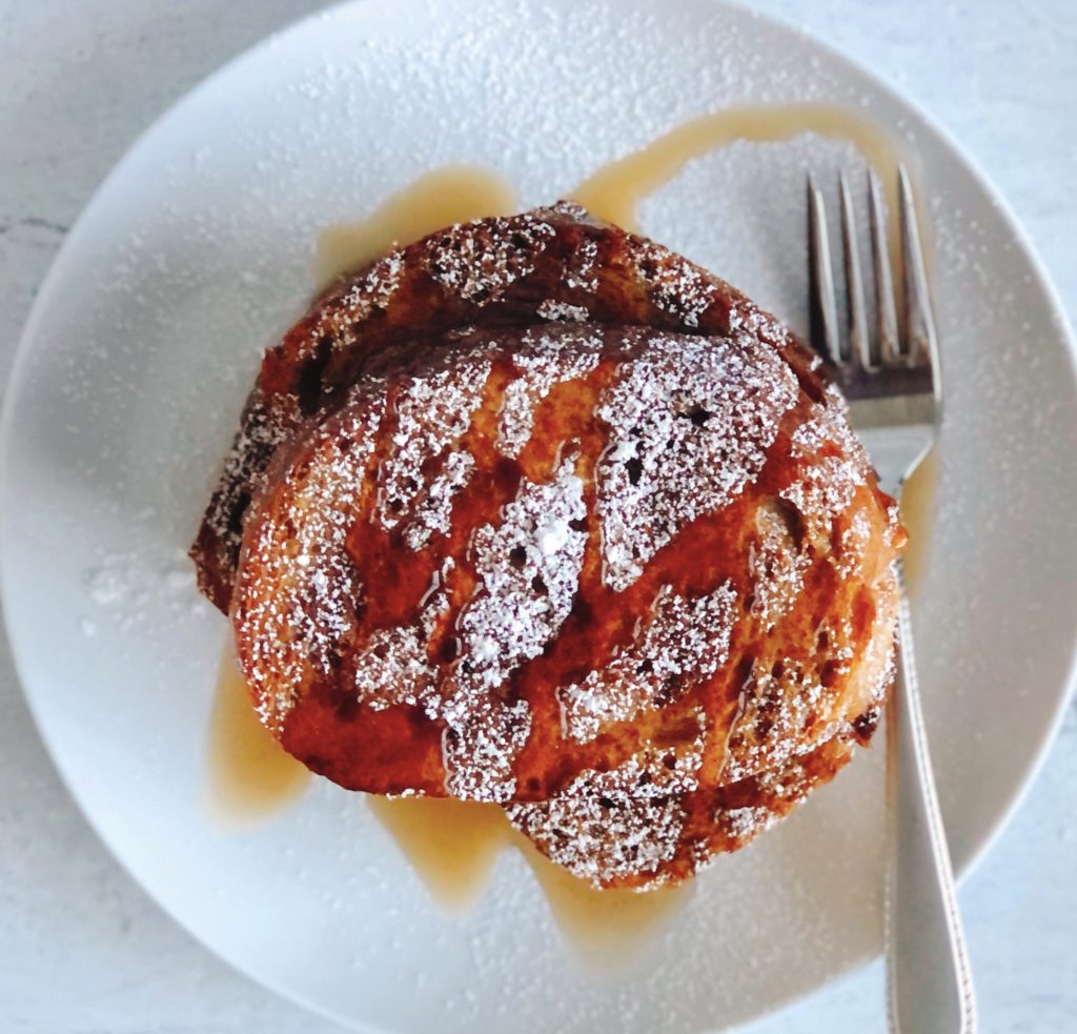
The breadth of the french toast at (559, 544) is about 10 cm.
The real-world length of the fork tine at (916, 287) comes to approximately 5 cm.
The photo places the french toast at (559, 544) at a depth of 30 cm.
